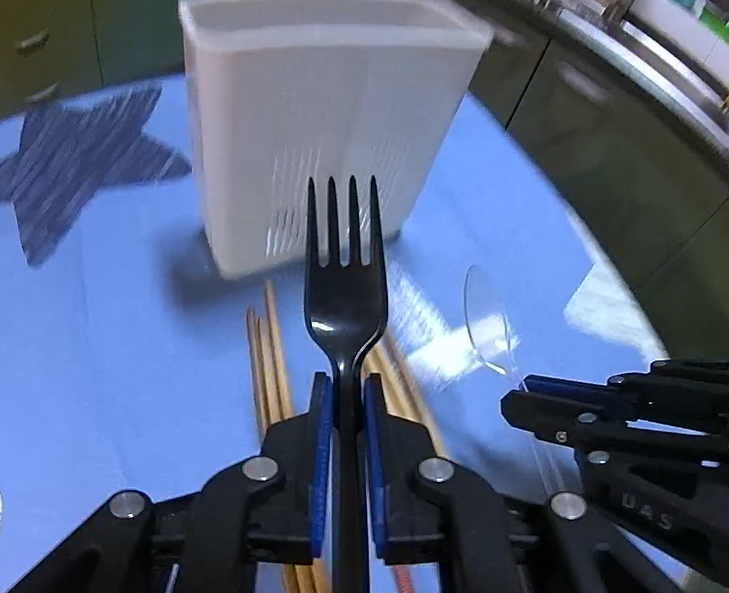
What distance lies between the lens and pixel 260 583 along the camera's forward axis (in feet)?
0.56

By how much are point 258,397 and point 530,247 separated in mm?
244

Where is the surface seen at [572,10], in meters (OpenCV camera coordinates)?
(0.392, -0.520, 0.585)

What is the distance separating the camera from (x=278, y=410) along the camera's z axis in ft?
0.72

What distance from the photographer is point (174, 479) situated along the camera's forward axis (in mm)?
188

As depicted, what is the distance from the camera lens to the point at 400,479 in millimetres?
80

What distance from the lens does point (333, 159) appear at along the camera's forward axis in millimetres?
204

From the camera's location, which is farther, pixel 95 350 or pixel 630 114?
pixel 630 114

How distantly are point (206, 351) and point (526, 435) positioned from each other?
0.20 meters

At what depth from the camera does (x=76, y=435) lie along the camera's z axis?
0.602 feet

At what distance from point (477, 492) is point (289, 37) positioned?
6.02 inches

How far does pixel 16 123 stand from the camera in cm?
29.1

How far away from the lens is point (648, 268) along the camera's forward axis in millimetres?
687

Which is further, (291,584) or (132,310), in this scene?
(132,310)

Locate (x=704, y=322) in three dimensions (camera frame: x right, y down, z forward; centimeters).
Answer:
(66.2, 5.5, 63.3)

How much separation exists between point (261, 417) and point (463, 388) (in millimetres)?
122

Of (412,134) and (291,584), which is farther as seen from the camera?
(412,134)

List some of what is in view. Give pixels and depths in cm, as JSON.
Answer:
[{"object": "black fork", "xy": [346, 307], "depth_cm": 13.5}, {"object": "white holder", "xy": [322, 120], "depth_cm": 17.8}]
